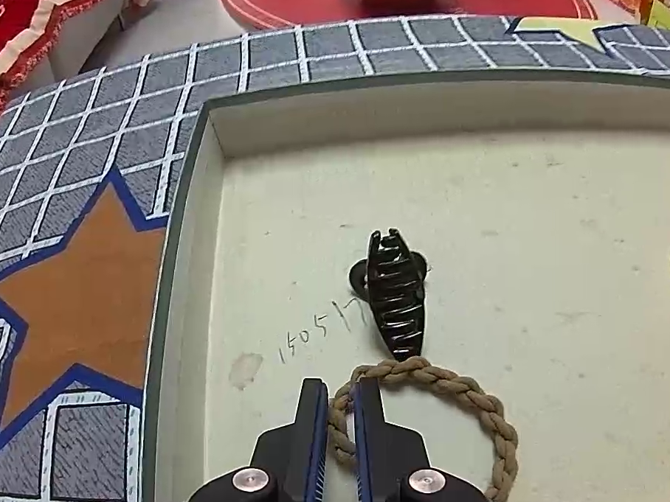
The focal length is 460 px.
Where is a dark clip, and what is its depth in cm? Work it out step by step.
Position in the image: (389, 278)
Edge pixels: (371, 308), (425, 276)
Span in the image = √((425 − 371)² + (308 − 276)²) = 63 px
Physical span ≈ 2.0 cm
Distance from the camera = focal length × physical span / span in the image = 460 × 2.0 / 63 = 14.6 cm
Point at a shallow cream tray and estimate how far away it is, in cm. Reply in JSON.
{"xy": [544, 198], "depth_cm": 18.4}
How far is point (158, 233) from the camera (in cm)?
19.5
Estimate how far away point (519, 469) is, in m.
0.122
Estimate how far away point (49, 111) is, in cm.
28.1
